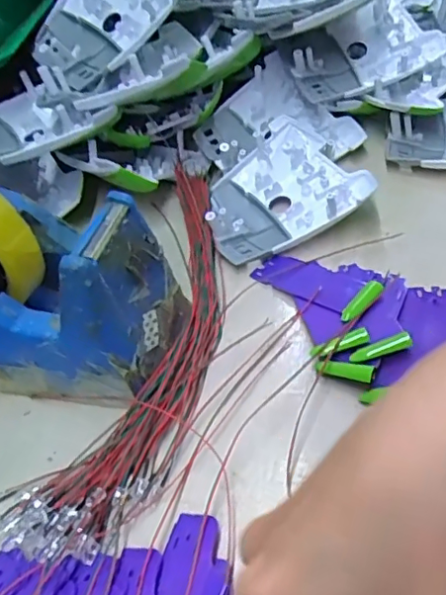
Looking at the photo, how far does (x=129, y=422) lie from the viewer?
0.28 metres

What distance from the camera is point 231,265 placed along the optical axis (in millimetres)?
360

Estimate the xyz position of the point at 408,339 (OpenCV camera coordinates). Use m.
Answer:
(0.093, 0.021, 0.278)

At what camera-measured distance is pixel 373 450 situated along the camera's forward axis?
0.17m

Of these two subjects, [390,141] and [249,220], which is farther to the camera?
[390,141]

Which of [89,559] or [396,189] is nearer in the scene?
[89,559]

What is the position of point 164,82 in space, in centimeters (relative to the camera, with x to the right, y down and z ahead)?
(-3.5, -13.2, 35.6)

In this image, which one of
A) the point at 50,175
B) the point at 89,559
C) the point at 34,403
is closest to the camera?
the point at 89,559

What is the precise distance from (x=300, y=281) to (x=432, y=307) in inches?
3.05

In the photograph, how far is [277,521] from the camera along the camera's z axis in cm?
17.8

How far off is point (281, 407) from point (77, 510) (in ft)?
0.35

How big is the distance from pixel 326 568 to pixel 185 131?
35.5cm

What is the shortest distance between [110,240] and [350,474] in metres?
0.15

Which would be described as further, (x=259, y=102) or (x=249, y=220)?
(x=259, y=102)

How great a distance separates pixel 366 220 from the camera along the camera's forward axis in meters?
0.37

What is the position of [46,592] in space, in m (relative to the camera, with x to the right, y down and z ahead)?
(-0.072, 0.121, 0.231)

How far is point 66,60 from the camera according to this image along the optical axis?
404 millimetres

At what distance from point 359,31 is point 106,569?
0.41 meters

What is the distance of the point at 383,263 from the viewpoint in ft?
1.12

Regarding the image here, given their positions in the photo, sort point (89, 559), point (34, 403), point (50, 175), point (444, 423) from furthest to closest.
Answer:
point (50, 175) > point (34, 403) > point (89, 559) > point (444, 423)

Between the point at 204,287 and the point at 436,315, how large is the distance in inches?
5.28

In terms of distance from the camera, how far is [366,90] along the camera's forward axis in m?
0.41

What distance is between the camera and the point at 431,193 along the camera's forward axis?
0.39 m
